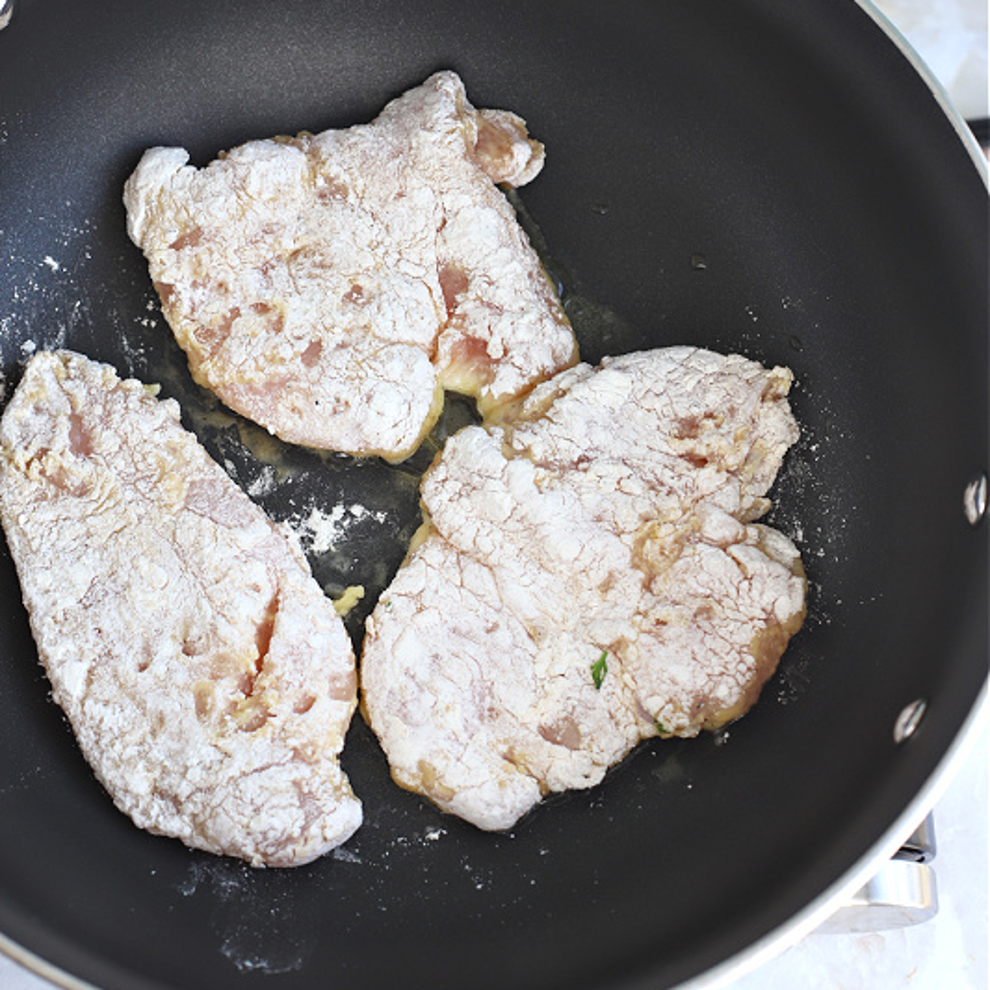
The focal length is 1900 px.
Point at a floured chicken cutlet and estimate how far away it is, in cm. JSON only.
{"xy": [175, 621], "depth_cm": 49.8}
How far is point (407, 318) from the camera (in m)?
0.524
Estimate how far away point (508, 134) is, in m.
0.537
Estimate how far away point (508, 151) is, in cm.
53.4
